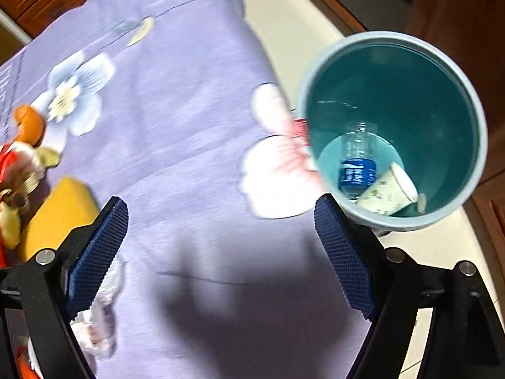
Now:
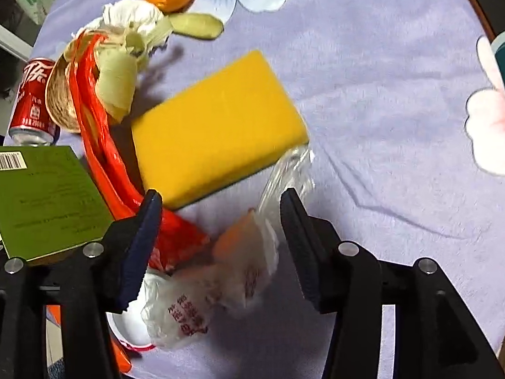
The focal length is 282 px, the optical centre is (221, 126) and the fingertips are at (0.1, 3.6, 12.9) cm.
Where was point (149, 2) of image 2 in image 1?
[14, 144]
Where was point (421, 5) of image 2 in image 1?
[196, 82]
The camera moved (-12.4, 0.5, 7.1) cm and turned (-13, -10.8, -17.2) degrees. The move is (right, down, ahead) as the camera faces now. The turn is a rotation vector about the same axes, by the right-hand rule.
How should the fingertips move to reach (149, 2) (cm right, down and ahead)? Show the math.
Same point in image 1: (14, 144)
Lens distortion: too large to triangulate
Depth by eye ≈ 25.8 cm
Right of the camera ≈ -7.3 cm
Down from the camera ≈ -12.5 cm
Offset = (right, down, depth) − fingertips = (-7.3, -12.5, 25.8) − (0.1, 3.6, 12.9) = (-7.4, -16.1, 12.9) cm
If I closed now, would that point be between the fingertips? no
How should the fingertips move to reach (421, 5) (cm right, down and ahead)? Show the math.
Same point in image 1: (196, 82)
Lens distortion: too large to triangulate
Depth by eye ≈ 18.1 cm
Right of the camera ≈ 17.2 cm
Down from the camera ≈ -10.5 cm
Offset = (right, down, depth) − fingertips = (17.2, -10.5, 18.1) − (0.1, 3.6, 12.9) = (17.1, -14.1, 5.2) cm
If I closed now, would that point be between the fingertips? no
